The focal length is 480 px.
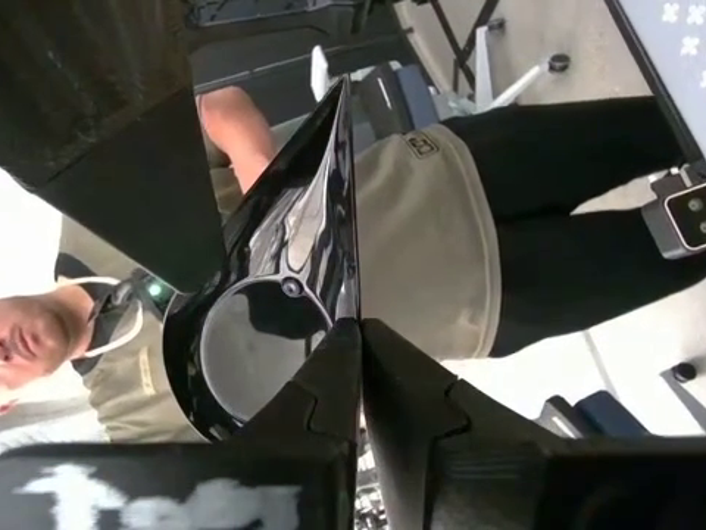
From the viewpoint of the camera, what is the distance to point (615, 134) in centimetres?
86.2

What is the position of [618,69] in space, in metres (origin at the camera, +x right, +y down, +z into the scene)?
(0.796, -0.586, 1.469)

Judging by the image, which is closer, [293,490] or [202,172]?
[293,490]

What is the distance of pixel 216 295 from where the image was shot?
116mm

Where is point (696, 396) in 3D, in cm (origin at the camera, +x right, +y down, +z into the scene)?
(109.5, 42.1, 158.3)

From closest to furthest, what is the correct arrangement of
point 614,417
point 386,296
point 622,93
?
point 386,296, point 614,417, point 622,93

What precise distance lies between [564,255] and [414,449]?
0.827 m

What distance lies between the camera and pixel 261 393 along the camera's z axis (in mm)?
122

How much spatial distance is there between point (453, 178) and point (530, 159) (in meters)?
0.146

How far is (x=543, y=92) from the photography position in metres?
1.830

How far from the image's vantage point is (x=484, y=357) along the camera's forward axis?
85.8 centimetres

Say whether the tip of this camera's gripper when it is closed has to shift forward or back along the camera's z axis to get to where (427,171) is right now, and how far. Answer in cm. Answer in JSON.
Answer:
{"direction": "forward", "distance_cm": 68.2}

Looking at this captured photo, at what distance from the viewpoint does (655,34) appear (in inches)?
8.11

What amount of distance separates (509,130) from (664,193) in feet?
1.683

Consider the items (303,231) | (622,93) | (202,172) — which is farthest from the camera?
(622,93)

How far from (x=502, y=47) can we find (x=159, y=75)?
2204mm

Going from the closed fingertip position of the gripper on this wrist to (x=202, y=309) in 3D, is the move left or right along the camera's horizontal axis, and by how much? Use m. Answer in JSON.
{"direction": "left", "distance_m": 0.041}

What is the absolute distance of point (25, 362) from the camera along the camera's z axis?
2.107 feet

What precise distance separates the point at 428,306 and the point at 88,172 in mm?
725

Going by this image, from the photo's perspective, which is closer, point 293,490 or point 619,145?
point 293,490

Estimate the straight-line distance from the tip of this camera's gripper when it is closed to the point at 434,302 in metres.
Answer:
0.677

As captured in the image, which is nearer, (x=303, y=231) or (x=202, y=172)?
(x=202, y=172)

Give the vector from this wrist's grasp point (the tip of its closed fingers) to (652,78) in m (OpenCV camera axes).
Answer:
(0.128, -0.100, 0.106)

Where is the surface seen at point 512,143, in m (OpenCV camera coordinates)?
(0.272, -0.208, 0.832)

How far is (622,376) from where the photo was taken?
75.32 inches

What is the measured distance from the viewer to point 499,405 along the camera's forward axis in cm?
6.9
